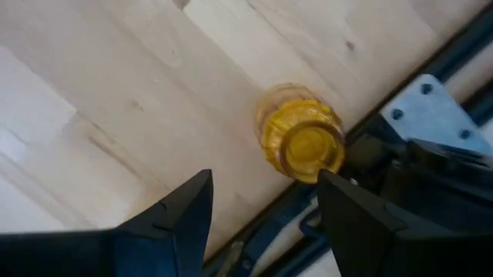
(1) Distance, please: fingertips to the yellow vase near (302, 140).
A. 4.5 centimeters
B. 1.9 centimeters
C. 2.9 centimeters
Solution: A
